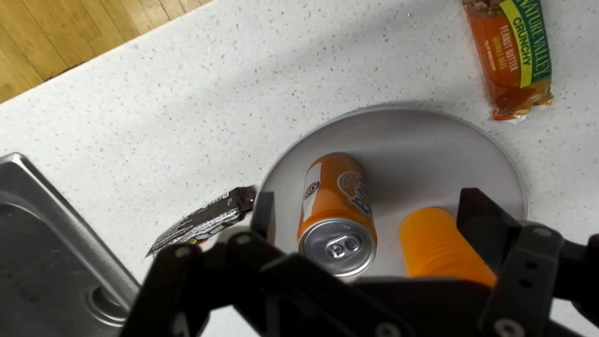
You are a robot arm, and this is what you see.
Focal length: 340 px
Which one's further back, the counter @ <164, 117> or the can @ <337, 206>?

counter

Could you estimate how far the plate @ <435, 159> is from the camera, in inches? Roughly is fine. Digits only.

12

Need the closer of the cup @ <440, 248> and the spot at <77, 26> to the camera.

cup @ <440, 248>

What's the spatial distance between the spot at <243, 117> and the spot at <62, 52>, in inches? Roughly is fine. Digits only.

47

